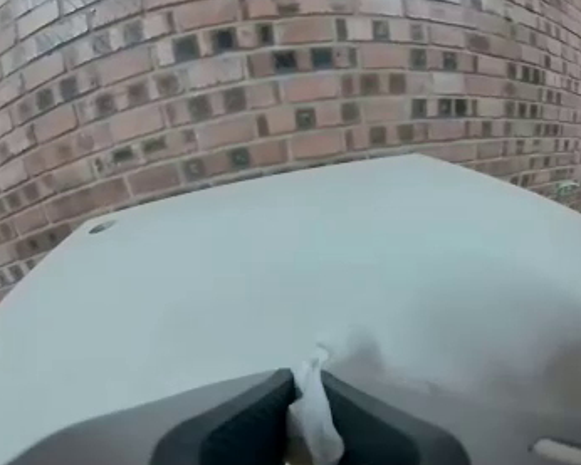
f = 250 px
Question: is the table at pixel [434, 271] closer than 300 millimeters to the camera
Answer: yes

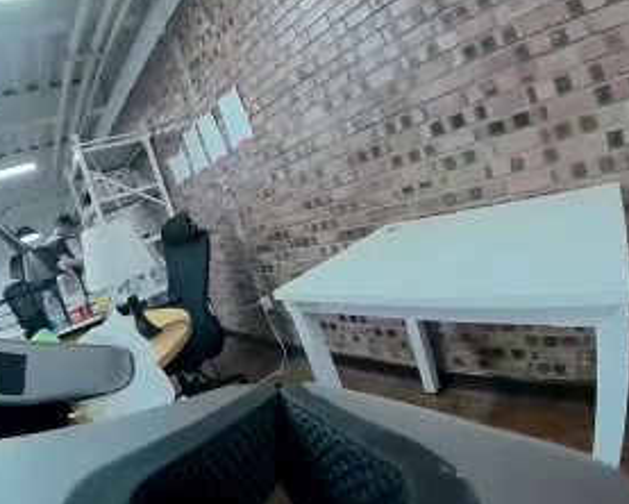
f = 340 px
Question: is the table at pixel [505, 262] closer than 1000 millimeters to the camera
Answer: yes

